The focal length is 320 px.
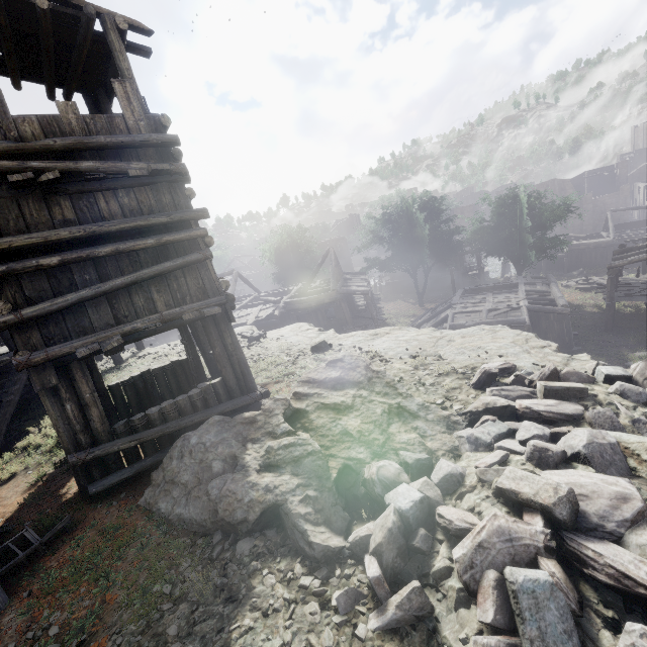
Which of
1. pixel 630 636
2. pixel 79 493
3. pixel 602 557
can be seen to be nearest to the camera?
pixel 630 636

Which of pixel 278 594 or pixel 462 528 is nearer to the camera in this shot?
pixel 462 528

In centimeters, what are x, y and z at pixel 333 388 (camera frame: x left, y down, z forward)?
(-18, 122, 607)

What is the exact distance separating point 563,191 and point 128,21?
253ft

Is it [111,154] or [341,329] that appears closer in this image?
[111,154]

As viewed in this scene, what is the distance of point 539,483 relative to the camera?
3416 mm

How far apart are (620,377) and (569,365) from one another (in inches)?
43.5

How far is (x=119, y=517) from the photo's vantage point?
549cm

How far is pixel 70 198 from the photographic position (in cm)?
579

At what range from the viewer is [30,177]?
16.6 feet

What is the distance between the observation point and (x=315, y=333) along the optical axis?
14039mm

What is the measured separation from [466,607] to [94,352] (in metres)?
6.77

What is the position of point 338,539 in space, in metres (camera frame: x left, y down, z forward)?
(-0.18, 2.71, 4.06)

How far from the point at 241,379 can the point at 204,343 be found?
117 inches

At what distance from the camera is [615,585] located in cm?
268

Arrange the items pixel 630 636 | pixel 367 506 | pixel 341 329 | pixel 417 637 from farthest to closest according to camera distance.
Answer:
1. pixel 341 329
2. pixel 367 506
3. pixel 417 637
4. pixel 630 636

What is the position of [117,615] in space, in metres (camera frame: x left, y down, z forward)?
(2.48, 3.52, 3.90)

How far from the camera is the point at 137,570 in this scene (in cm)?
432

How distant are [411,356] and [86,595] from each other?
824cm

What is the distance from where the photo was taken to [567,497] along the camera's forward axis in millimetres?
3184

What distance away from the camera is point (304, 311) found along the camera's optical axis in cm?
2595

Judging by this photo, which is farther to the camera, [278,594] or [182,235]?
[182,235]

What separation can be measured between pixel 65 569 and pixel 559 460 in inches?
274
